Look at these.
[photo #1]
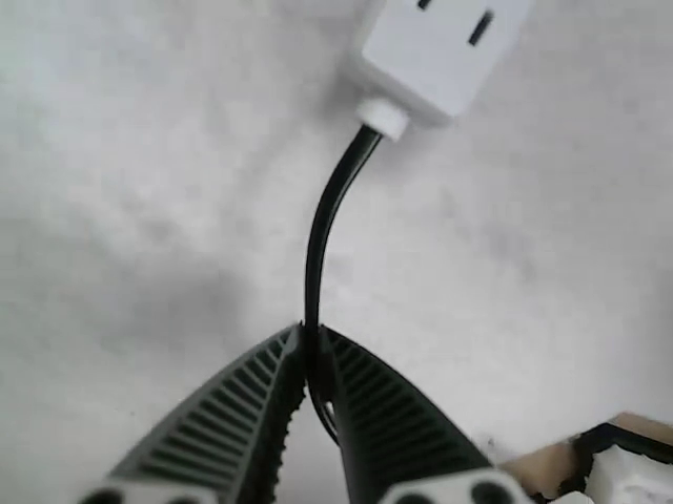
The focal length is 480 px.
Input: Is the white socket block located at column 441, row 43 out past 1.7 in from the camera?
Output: yes
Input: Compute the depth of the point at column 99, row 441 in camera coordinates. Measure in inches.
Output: 6.4
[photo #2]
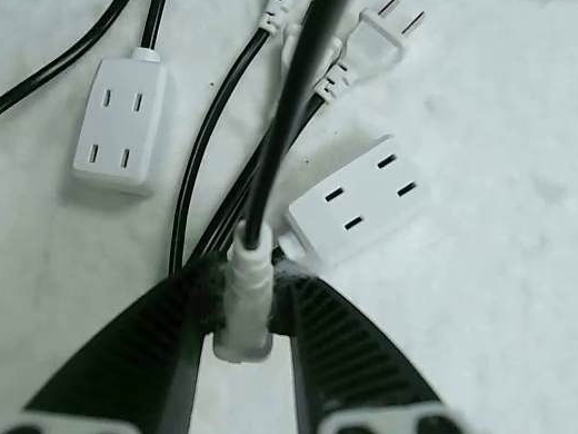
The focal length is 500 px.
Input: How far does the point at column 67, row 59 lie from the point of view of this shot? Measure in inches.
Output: 8.0
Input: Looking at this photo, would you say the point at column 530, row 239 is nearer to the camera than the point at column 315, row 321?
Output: no
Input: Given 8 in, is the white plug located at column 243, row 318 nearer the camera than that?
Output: yes
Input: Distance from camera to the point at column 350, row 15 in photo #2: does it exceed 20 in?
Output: no
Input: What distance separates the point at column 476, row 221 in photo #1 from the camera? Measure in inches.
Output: 5.1
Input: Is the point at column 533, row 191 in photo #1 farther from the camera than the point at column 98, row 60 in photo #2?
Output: no
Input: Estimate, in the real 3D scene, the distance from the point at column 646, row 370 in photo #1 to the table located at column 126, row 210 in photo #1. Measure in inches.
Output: 7.0
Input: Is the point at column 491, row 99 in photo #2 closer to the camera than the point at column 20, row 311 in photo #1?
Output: no
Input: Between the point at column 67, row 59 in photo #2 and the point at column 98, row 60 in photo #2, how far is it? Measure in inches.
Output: 0.5
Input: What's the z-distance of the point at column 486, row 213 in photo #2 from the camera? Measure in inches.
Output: 7.6
